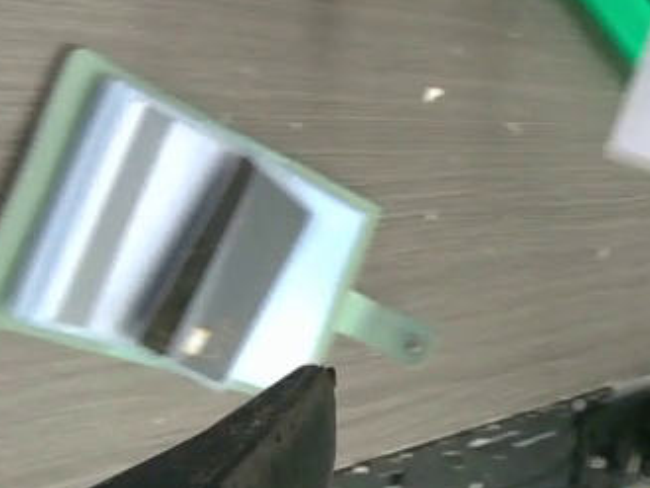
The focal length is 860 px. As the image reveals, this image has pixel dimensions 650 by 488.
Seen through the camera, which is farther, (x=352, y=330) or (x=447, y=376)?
(x=447, y=376)

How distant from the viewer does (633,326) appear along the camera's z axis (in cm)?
57.6

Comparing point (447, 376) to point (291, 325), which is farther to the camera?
point (447, 376)

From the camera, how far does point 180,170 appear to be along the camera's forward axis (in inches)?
13.76

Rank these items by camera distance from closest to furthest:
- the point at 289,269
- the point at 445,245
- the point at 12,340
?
the point at 12,340 < the point at 289,269 < the point at 445,245

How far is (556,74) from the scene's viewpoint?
48.5 cm

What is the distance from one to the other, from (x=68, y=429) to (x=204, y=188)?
10.8cm

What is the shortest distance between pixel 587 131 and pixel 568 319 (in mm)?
120

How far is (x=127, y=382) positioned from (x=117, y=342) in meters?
0.027

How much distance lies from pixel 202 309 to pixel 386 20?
15.9 centimetres

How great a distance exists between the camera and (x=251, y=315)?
1.252ft

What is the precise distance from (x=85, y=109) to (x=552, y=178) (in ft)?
0.897

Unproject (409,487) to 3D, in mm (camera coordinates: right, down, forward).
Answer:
(48, 136, 472)

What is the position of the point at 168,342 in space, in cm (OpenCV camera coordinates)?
(-6.0, 4.0, 35.7)

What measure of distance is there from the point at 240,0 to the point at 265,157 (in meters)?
0.064

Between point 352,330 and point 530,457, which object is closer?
point 352,330

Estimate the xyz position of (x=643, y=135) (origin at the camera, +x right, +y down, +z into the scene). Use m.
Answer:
(0.099, -0.035, 0.257)

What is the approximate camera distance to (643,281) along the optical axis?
1.880 feet

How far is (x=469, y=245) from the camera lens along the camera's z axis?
1.535ft

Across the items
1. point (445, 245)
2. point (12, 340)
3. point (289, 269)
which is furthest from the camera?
point (445, 245)

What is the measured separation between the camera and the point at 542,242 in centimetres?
50.3

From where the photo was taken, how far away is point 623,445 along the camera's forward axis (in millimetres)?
579

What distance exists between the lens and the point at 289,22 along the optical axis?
0.382 metres
